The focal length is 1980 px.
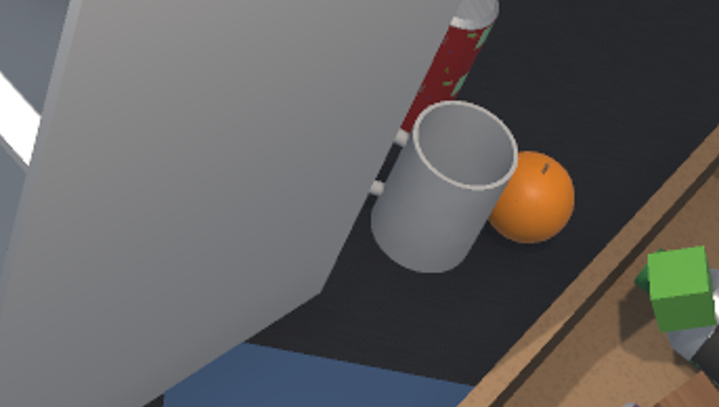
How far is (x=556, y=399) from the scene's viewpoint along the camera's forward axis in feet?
4.252

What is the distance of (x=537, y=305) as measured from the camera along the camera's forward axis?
52.89 inches

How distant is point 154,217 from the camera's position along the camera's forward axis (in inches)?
39.08

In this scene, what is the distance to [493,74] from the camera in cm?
145.9

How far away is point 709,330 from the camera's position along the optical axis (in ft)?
4.262

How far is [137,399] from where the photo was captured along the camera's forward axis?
119.3cm
